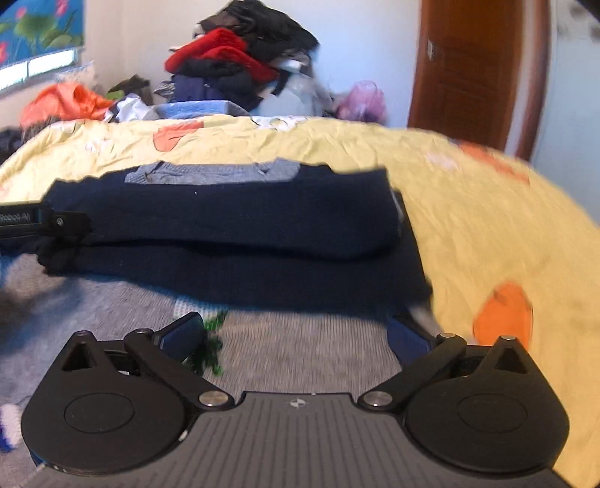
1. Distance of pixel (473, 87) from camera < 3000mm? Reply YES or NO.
YES
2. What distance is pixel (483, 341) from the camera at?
Approximately 136mm
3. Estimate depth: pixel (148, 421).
Approximately 44mm
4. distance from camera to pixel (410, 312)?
Approximately 150mm
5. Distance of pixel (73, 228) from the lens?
Approximately 163mm
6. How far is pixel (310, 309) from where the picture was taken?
Approximately 157mm
